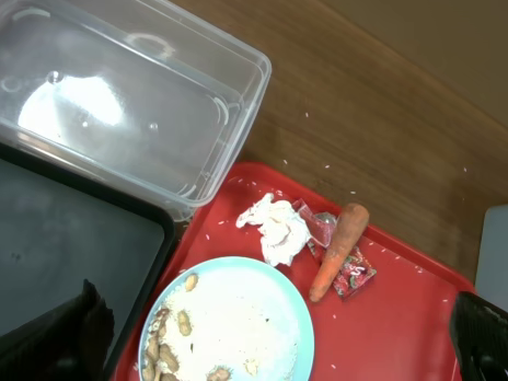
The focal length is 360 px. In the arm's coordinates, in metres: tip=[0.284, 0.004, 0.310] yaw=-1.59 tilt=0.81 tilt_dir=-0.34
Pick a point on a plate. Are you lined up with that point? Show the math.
Plate: pixel (254, 278)
Where the gripper would land if lowered straight down: (188, 298)
Offset right in the image ≈ 0.072 m
Offset up in the image ≈ 0.022 m
Image right, in the arm's axes = (cos(yaw), sin(yaw)) = (cos(-1.59), sin(-1.59)) = (-0.019, -1.000)
Image up, in the arm's axes = (-sin(yaw), cos(yaw)) = (1.000, -0.019)
Move = offset right · image right + offset up · image up = 0.072 · (-0.019, -1.000) + 0.022 · (1.000, -0.019) = (0.021, -0.072) m
Target = tip + move = (0.284, 0.004) + (0.021, -0.072) = (0.305, -0.068) m
Distance to move = √(0.021² + (-0.072)²) = 0.075 m
Lined up (within 0.02 m)? 0.075 ≥ 0.02, so no
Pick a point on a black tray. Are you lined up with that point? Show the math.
Black tray: pixel (37, 229)
Where the gripper would land if lowered straight down: (188, 298)
Offset right in the image ≈ -0.156 m
Offset up in the image ≈ 0.066 m
Image right, in the arm's axes = (cos(yaw), sin(yaw)) = (cos(-1.59), sin(-1.59)) = (-0.019, -1.000)
Image up, in the arm's axes = (-sin(yaw), cos(yaw)) = (1.000, -0.019)
Move = offset right · image right + offset up · image up = -0.156 · (-0.019, -1.000) + 0.066 · (1.000, -0.019) = (0.069, 0.155) m
Target = tip + move = (0.284, 0.004) + (0.069, 0.155) = (0.353, 0.159) m
Distance to move = √(0.069² + 0.155²) = 0.170 m
Lined up (within 0.02 m)? 0.170 ≥ 0.02, so no
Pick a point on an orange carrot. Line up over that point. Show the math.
Orange carrot: pixel (354, 216)
Where the gripper would land if lowered straight down: (188, 298)
Offset right in the image ≈ 0.184 m
Offset up in the image ≈ 0.097 m
Image right, in the arm's axes = (cos(yaw), sin(yaw)) = (cos(-1.59), sin(-1.59)) = (-0.019, -1.000)
Image up, in the arm's axes = (-sin(yaw), cos(yaw)) = (1.000, -0.019)
Move = offset right · image right + offset up · image up = 0.184 · (-0.019, -1.000) + 0.097 · (1.000, -0.019) = (0.094, -0.186) m
Target = tip + move = (0.284, 0.004) + (0.094, -0.186) = (0.378, -0.182) m
Distance to move = √(0.094² + (-0.186)²) = 0.208 m
Already lined up (within 0.02 m)? 0.208 ≥ 0.02, so no
